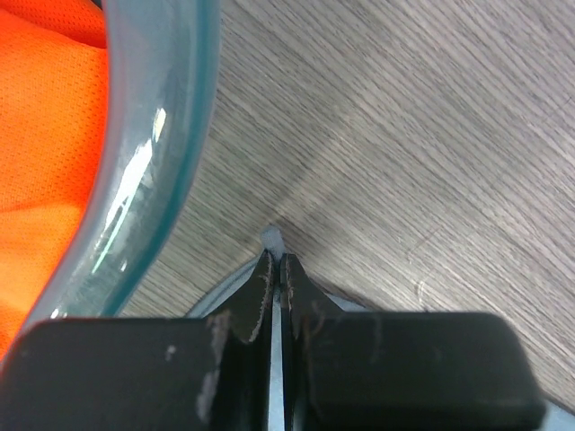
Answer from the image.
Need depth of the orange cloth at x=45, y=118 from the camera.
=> It's about 9.1 cm away.
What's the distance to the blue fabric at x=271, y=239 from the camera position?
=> About 15.1 cm.
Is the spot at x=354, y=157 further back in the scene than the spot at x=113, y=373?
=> yes
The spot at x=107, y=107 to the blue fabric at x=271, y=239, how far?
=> 8.1 cm or so.
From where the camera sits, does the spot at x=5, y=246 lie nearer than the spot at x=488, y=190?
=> yes
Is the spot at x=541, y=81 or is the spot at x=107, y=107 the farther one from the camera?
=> I think the spot at x=541, y=81.
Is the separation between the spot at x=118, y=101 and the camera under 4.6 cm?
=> no
